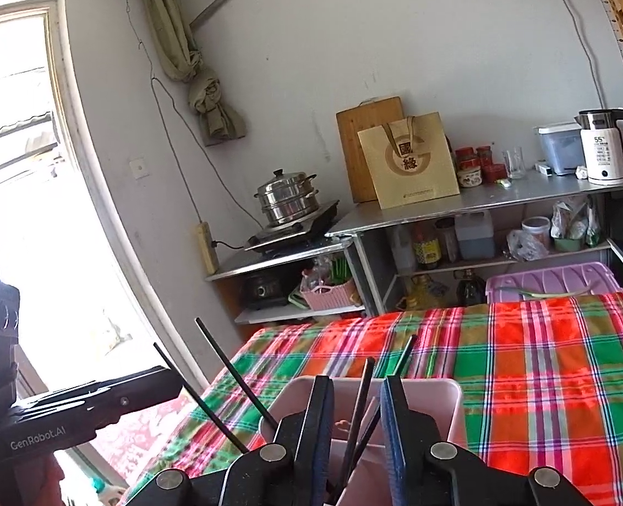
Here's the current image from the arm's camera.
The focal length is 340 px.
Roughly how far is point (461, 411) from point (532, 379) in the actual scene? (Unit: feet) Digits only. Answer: 0.7
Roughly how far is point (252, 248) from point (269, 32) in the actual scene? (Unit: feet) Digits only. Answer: 3.6
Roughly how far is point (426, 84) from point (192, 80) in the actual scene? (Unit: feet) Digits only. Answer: 3.8
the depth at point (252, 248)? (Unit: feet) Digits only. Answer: 4.5
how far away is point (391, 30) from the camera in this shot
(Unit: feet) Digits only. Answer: 4.0
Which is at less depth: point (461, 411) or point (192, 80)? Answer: point (461, 411)
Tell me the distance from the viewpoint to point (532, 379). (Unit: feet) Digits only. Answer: 1.0
